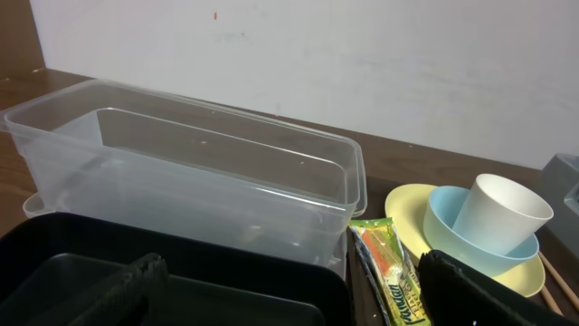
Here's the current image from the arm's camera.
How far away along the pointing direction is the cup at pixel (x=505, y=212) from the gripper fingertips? roughly 0.167 m
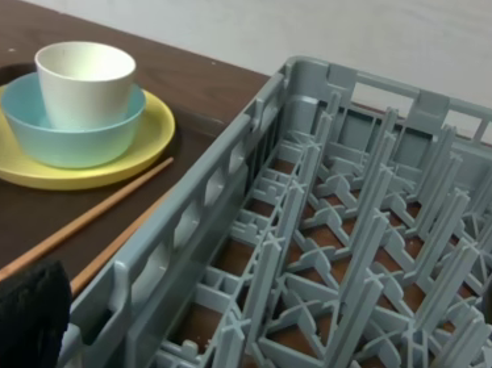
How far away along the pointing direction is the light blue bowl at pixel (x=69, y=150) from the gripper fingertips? roughly 0.236 m
